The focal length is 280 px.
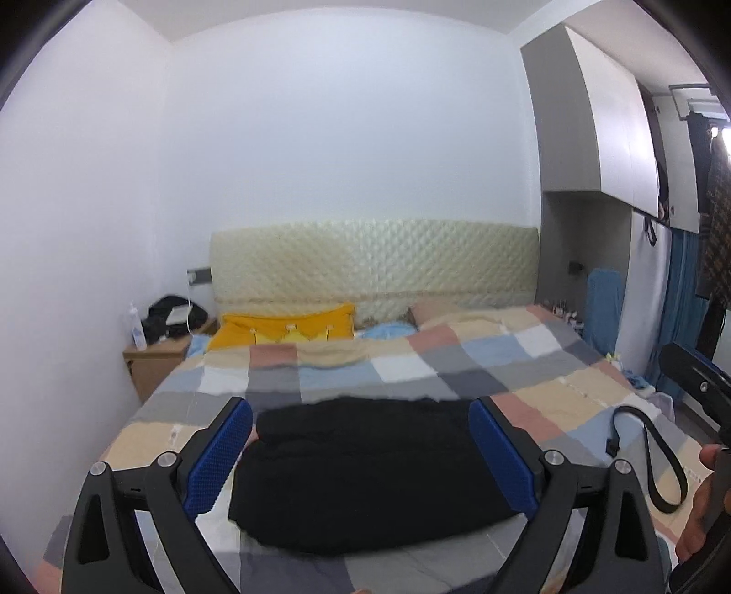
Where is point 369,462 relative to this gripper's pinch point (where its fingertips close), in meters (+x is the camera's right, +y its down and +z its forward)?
(0.012, 0.188, 0.270)

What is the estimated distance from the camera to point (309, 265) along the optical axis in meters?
1.269

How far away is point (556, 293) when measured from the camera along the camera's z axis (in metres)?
1.434

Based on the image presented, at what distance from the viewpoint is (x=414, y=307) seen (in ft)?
4.300

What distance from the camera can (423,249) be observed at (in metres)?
1.286

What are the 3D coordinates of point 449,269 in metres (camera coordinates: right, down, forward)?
(0.426, -0.246, 1.314)

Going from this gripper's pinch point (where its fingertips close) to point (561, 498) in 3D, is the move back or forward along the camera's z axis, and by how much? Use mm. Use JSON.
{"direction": "back", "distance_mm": 81}

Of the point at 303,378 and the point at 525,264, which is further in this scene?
the point at 525,264

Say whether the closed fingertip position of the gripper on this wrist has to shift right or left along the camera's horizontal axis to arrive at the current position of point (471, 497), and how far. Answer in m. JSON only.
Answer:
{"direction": "right", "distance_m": 0.176}

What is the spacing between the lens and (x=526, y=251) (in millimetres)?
1307

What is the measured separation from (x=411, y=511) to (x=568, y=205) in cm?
176.0

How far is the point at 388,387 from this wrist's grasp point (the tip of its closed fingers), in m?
0.750

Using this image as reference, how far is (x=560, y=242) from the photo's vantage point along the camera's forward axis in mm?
1330

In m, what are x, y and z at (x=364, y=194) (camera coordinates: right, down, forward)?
(0.009, -0.604, 1.263)

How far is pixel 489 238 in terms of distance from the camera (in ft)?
4.201

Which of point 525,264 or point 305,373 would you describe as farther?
point 525,264

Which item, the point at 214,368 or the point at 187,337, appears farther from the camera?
the point at 187,337

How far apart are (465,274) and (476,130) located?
32.25 inches

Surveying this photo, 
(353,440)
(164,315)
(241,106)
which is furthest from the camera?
(164,315)

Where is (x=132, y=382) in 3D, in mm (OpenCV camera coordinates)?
(-1163, 318, 1039)

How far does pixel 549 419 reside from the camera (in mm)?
624

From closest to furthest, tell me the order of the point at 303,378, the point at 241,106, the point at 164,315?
the point at 303,378
the point at 241,106
the point at 164,315

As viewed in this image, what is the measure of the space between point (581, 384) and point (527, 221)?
103.3cm

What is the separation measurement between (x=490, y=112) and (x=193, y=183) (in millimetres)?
1674

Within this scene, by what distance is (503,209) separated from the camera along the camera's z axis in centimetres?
133.2

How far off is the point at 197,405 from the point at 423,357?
2.599 feet

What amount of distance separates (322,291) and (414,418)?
0.916 metres
